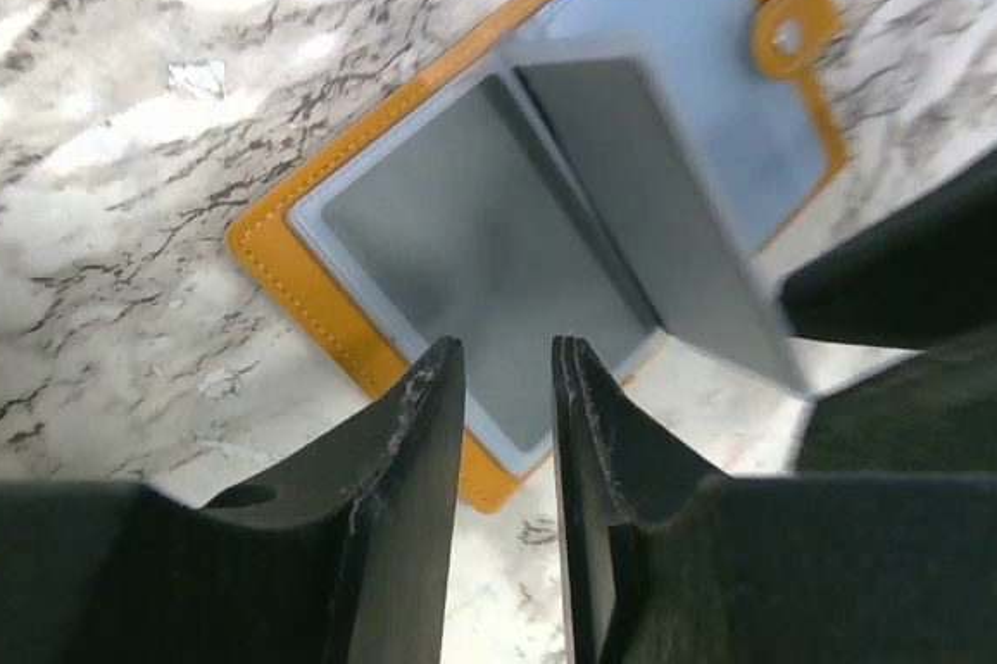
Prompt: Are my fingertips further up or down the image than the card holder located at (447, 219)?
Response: down

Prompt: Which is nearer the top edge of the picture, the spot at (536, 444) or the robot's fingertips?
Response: the robot's fingertips

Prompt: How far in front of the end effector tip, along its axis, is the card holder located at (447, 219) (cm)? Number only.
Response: 4.0

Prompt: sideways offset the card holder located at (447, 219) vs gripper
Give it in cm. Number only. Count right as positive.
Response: -1.6

